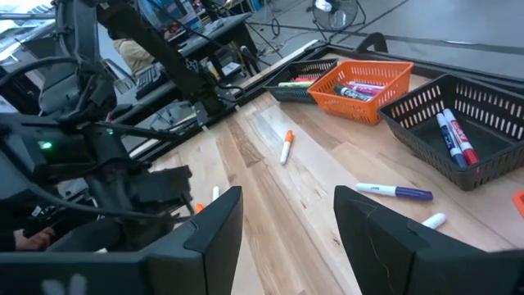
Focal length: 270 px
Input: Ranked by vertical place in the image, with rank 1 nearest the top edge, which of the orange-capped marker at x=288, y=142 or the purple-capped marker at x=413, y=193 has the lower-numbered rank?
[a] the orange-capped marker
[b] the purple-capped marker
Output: a
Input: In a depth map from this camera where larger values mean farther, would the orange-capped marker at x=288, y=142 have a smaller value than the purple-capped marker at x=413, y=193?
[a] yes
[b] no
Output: b
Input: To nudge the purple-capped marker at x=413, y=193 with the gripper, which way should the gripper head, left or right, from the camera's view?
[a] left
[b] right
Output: b
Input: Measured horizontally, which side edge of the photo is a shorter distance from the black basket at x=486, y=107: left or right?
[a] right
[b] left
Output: a
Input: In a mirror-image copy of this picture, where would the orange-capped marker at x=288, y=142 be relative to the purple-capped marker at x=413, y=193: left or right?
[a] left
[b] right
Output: b
